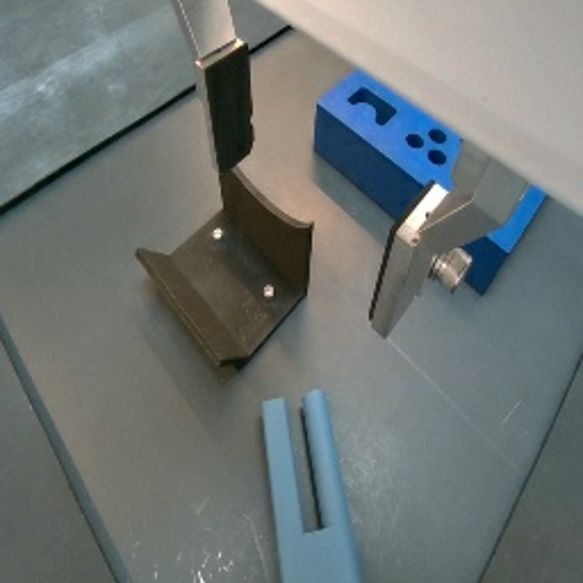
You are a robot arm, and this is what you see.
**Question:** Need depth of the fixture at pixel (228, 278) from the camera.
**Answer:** 34.4 cm.

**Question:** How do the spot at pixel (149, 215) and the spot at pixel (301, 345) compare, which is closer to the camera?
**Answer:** The spot at pixel (301, 345).

